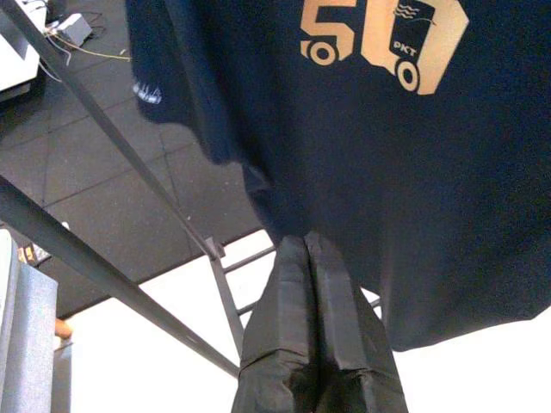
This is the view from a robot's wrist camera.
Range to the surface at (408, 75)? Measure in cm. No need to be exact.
I'd estimate 22cm.
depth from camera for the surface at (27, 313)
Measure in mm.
Its depth is about 684mm.
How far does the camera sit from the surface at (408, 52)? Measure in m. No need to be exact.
I'd estimate 0.21m.
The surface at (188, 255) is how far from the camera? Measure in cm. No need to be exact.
Around 99cm.
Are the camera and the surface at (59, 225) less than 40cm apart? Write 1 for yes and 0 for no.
1
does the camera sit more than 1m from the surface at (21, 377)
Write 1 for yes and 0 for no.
0
